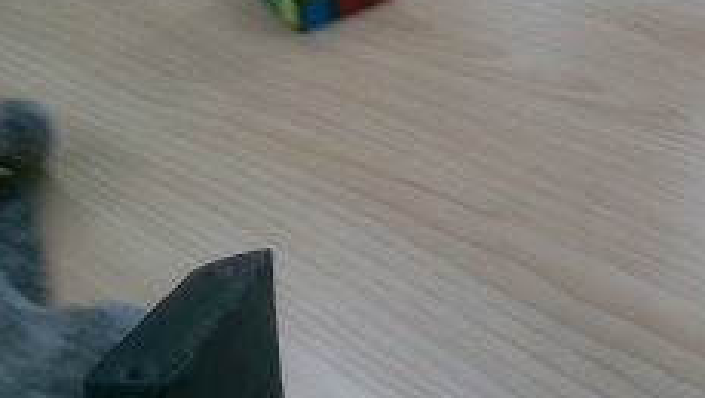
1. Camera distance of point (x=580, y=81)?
around 296mm
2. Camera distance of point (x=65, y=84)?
around 325mm
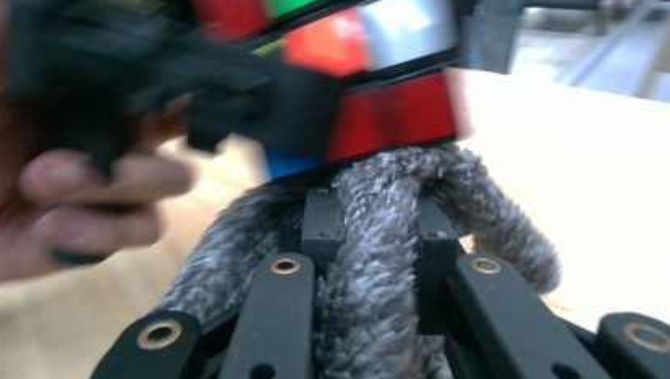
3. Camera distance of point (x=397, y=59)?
around 103mm
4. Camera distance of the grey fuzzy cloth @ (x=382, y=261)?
around 73mm
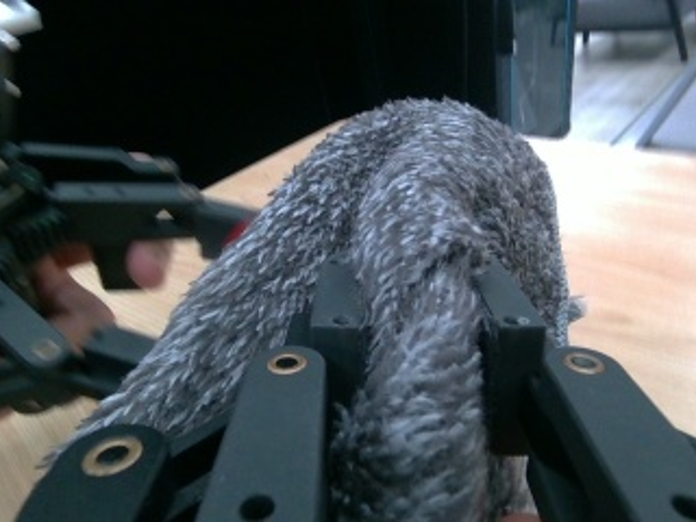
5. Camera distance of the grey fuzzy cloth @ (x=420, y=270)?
around 79mm
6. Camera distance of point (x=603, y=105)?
around 2265mm
